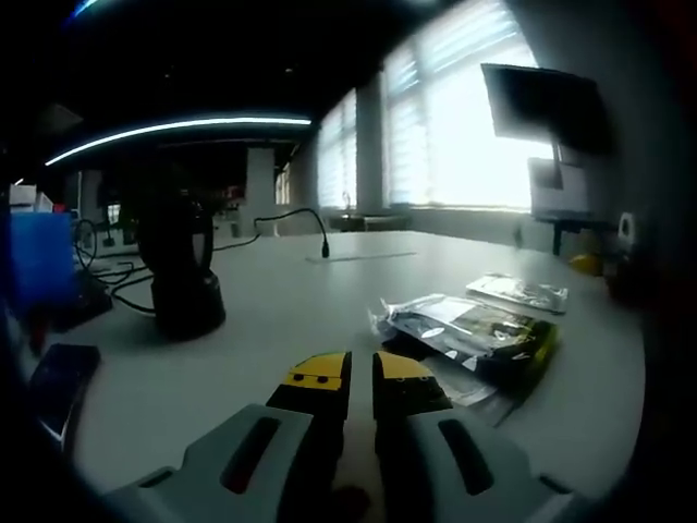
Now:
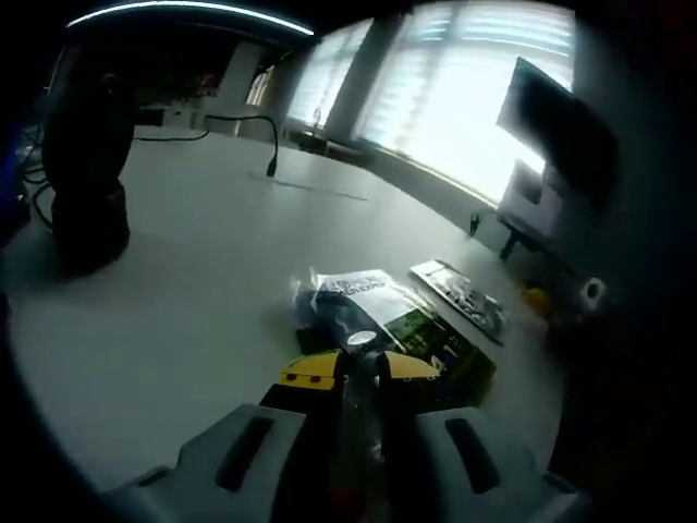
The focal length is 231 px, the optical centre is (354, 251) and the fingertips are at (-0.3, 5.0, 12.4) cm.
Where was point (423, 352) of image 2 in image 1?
[487, 330]
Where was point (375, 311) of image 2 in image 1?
[440, 316]
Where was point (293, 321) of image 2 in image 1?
[378, 338]
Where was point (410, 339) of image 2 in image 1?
[473, 326]
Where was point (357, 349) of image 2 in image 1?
[431, 339]
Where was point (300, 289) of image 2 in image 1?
[377, 320]
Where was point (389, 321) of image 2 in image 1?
[453, 319]
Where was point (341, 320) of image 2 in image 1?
[414, 326]
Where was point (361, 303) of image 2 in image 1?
[427, 314]
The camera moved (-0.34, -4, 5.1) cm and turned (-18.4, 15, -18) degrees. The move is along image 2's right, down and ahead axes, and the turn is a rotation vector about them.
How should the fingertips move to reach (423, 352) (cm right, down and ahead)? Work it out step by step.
Same point in image 1: (487, 330)
Lens distortion: too large to triangulate
Depth ≈ 14.8 cm
Right of the camera ≈ 4.9 cm
Down from the camera ≈ 7.2 cm
From the fingertips = (right, down, depth) - fingertips = (4.9, 7.2, 14.8) - (-0.3, 5.0, 12.4) = (5.2, 2.2, 2.4) cm
If I closed now, would that point be between the fingertips? no
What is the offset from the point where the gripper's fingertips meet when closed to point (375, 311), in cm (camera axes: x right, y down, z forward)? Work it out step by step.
Same point in image 1: (440, 316)
Lens distortion: too large to triangulate
Depth ≈ 17.1 cm
Right of the camera ≈ 1.5 cm
Down from the camera ≈ 4.6 cm
From the fingertips = (right, down, depth) - fingertips = (1.5, 4.6, 17.1) - (-0.3, 5.0, 12.4) = (1.8, -0.4, 4.7) cm
If I closed now, would that point be between the fingertips? no
